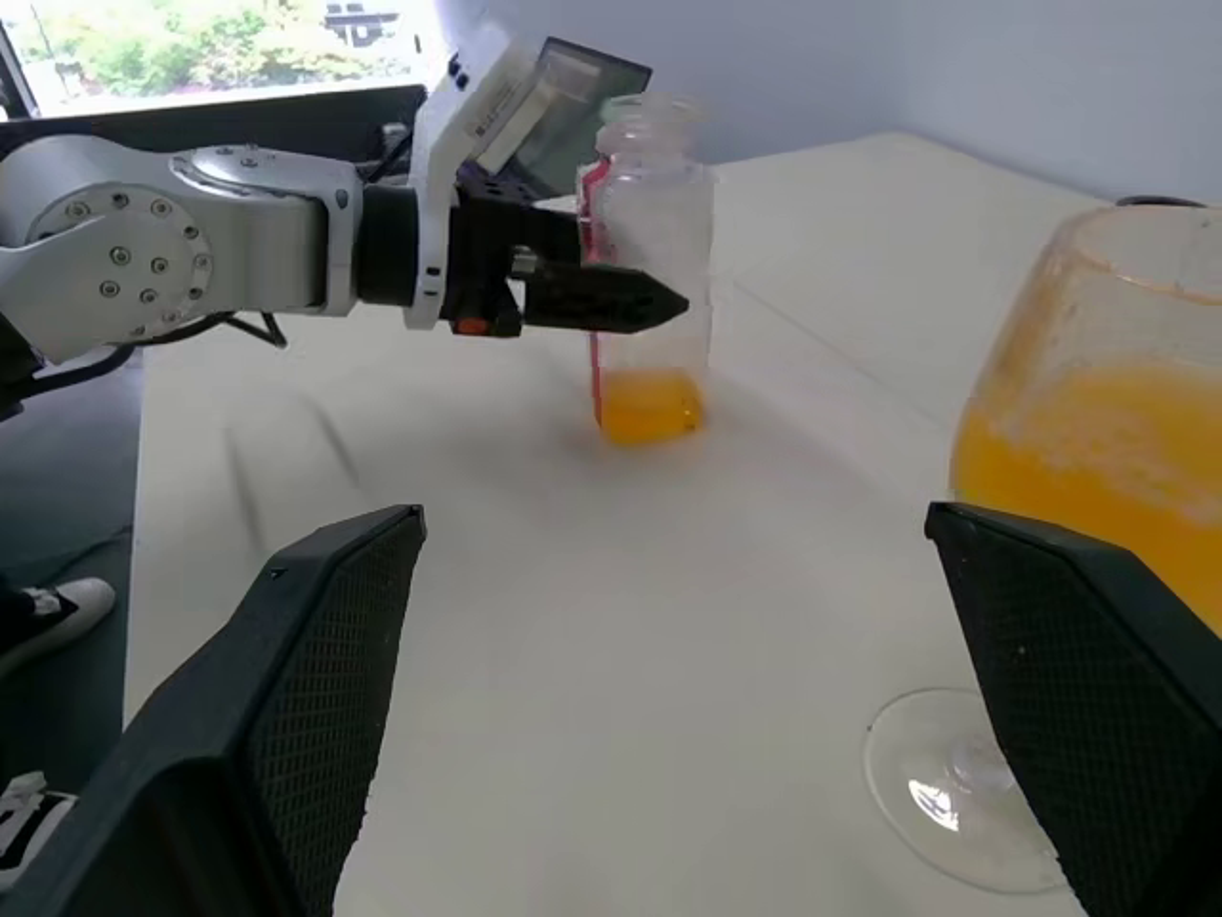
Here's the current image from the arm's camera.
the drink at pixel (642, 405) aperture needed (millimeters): 39
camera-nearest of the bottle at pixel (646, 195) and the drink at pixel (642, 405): bottle
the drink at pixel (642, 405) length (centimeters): 5.6
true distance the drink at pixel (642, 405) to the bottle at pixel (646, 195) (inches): 4.2
